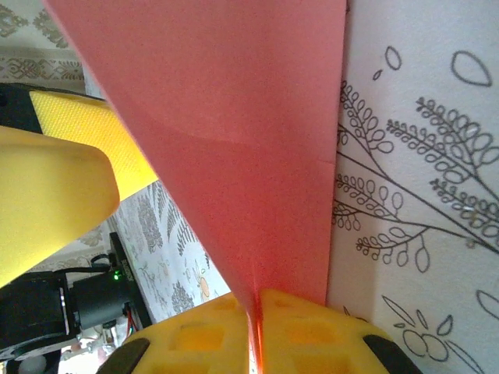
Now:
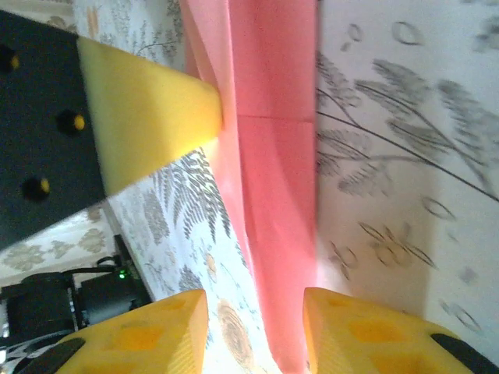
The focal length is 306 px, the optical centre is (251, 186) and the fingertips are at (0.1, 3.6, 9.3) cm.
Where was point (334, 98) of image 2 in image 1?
[358, 138]
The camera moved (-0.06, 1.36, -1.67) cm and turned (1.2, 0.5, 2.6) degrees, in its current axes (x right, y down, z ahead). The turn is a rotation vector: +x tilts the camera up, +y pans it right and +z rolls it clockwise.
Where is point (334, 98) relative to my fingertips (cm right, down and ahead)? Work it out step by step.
Match in image 1: (358, 138)
Lens distortion: small
With the camera's turn undone = (358, 138) rotated by (-1.2, -0.5, -2.6) degrees = (353, 140)
Shift in y = 140 - 98 = 42 px
Pixels from centre = 140 - 186 = -46 px
Depth = (focal length * move down - pixels from centre * move ahead) / shift = (306 * 1.36 - (-46) * (-1.67)) / 42 = (416.16 - 76.82) / 42 = 339.34 / 42 = 8.1 cm
Right of the camera = (x - centre x) * depth / focal length = (334 - 251) * 8.1 / 306 = 2.2 cm
Down from the camera = (y - centre y) * depth / focal length = (98 - 186) * 8.1 / 306 = -2.3 cm
Offset = (right, down, depth) - fingertips = (2.2, -2.3, 8.1) - (0.1, 3.6, 9.3) = (2.1, -5.9, -1.2) cm
Would closing now pinch that exact spot? no
